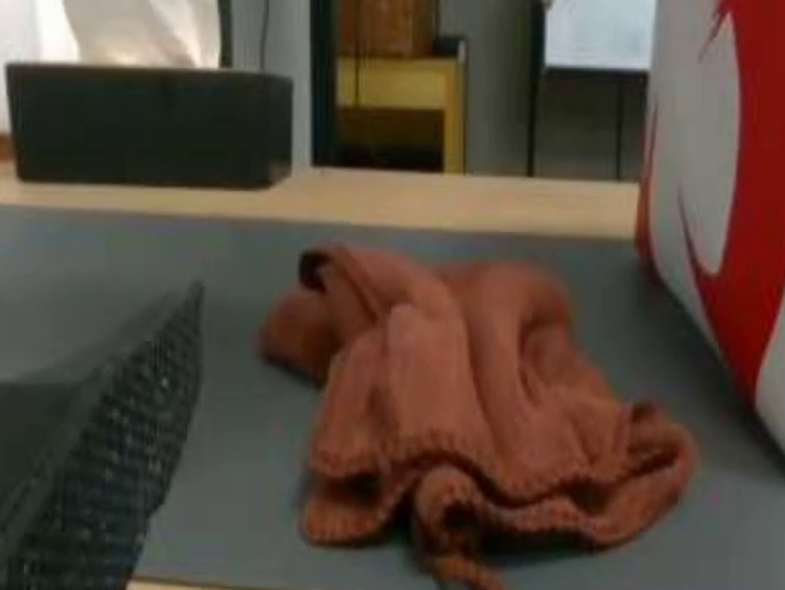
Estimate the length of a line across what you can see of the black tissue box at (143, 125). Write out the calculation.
Real span ≈ 24.9 cm
Endpoints: (10, 121), (289, 131)
Span in the image = √((289 - 10)² + (131 - 121)²) = 279 px
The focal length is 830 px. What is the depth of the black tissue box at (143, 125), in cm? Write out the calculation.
Distance from the camera = focal length × real span / span in the image = 830 × 24.9 / 279 = 74.1 cm
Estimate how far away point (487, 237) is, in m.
0.63
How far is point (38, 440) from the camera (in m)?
0.08
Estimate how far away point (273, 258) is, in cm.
56.2
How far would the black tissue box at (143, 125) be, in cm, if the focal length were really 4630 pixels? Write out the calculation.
Distance from the camera = focal length × real span / span in the image = 4630 × 24.9 / 279 = 413.2 cm
